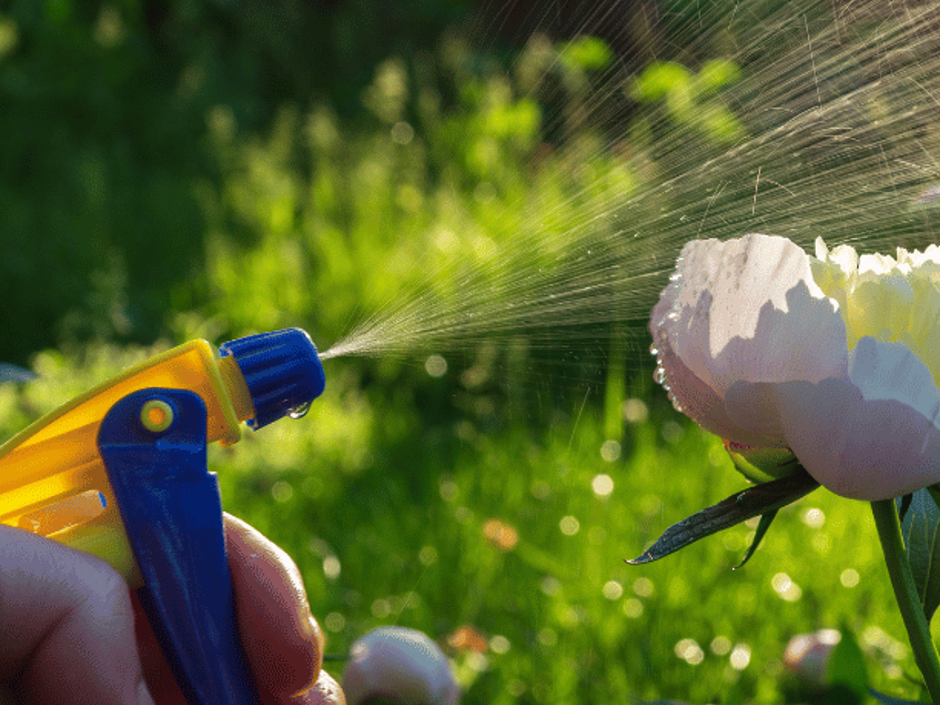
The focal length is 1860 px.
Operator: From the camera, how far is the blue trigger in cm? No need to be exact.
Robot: 43
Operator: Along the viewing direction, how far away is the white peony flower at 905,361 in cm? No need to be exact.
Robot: 40
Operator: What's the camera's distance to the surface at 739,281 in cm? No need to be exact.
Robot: 41
